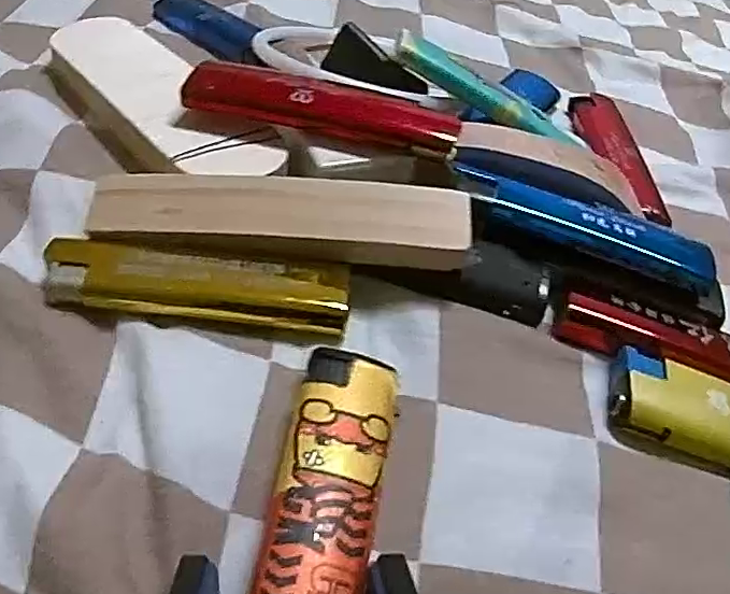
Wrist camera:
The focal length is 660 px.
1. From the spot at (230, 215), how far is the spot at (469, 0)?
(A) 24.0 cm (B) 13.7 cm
(A) 24.0 cm
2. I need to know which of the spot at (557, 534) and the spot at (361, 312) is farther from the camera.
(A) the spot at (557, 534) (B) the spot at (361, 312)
(B) the spot at (361, 312)
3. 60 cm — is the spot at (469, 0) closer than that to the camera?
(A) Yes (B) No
(A) Yes
